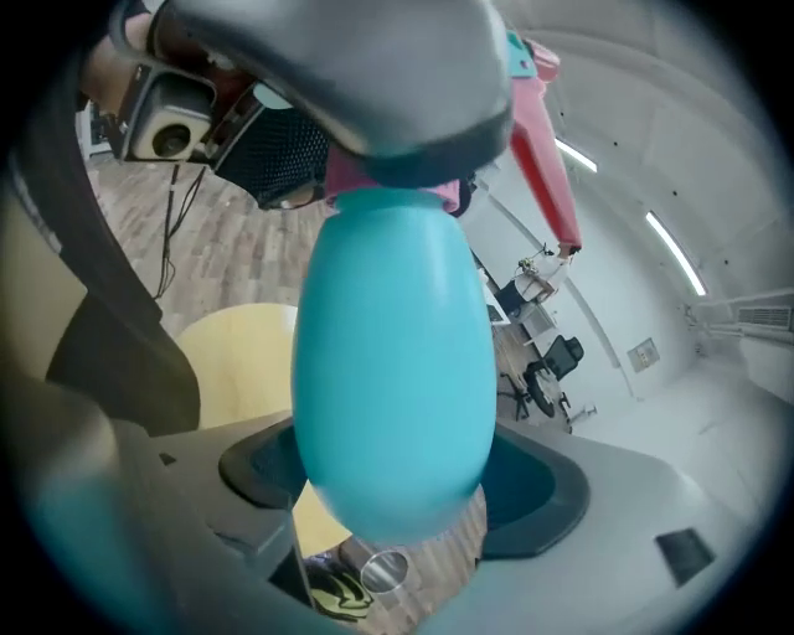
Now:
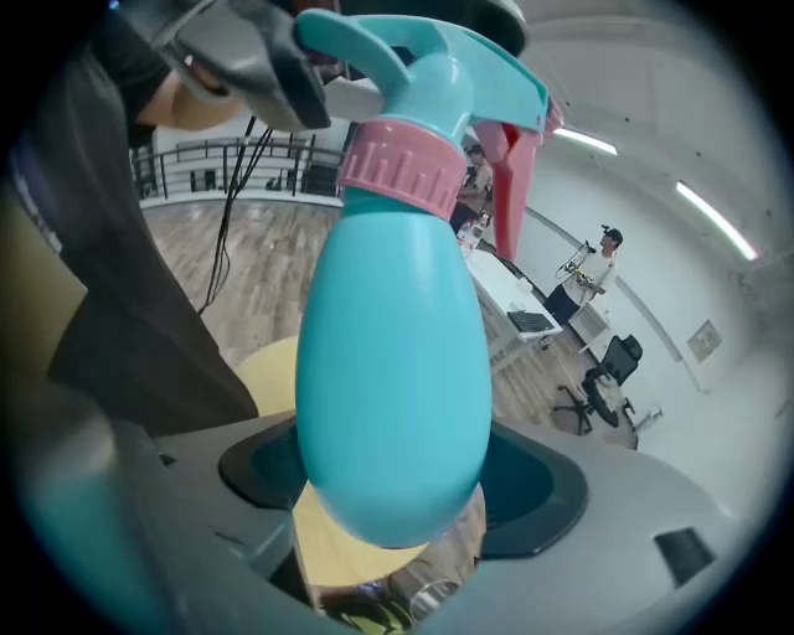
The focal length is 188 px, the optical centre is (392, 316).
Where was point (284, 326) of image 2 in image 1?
[233, 292]
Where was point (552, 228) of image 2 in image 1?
[517, 227]
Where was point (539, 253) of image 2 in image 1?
[495, 244]
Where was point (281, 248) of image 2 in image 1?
[237, 206]
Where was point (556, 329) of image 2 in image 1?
[504, 321]
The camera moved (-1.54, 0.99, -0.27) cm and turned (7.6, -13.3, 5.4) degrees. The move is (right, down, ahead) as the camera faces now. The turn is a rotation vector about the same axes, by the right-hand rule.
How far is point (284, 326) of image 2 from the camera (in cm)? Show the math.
Match in image 1: (233, 292)
Lens distortion: too large to triangulate
Depth: about 149.3 cm
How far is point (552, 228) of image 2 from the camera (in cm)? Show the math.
Match in image 1: (517, 227)
Lens distortion: too large to triangulate
Depth: about 376.2 cm
